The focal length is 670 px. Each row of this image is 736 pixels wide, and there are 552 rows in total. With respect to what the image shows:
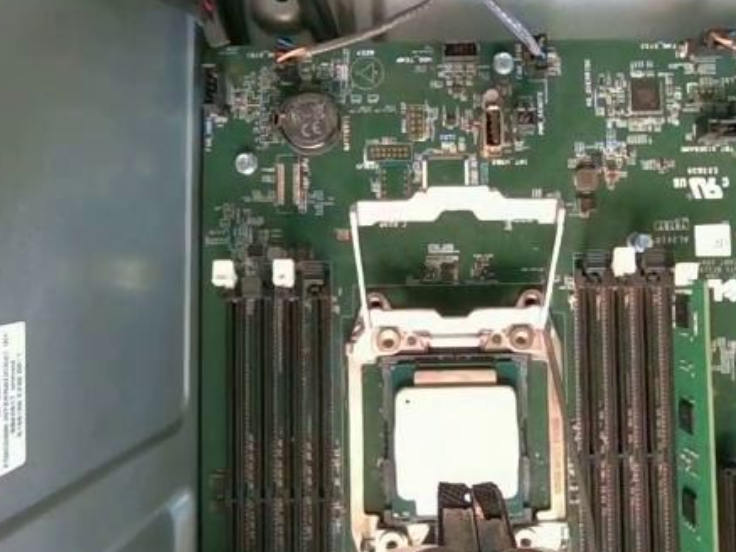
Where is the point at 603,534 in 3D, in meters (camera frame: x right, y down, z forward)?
(0.083, 0.090, 0.231)

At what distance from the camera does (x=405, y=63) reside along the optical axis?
0.791 ft

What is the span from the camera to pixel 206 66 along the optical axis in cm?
23.7

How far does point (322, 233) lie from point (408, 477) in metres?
0.09

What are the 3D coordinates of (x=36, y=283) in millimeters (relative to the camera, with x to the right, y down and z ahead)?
(-72, 1, 153)

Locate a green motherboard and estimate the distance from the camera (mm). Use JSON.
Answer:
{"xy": [401, 108], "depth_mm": 241}

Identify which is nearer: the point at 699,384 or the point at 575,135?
the point at 699,384

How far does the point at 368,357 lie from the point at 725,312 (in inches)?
5.10

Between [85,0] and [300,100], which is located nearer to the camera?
[85,0]

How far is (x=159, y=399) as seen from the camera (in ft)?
0.72

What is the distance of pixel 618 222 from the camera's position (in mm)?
233

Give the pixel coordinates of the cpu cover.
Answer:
(458, 209)

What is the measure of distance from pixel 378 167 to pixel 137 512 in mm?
134

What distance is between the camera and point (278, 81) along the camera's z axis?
0.25 metres

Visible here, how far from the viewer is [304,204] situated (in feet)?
0.80

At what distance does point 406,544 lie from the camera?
0.773 feet

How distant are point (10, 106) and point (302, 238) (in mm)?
116

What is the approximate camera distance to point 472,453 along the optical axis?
0.23 m

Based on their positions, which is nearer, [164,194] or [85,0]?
[85,0]
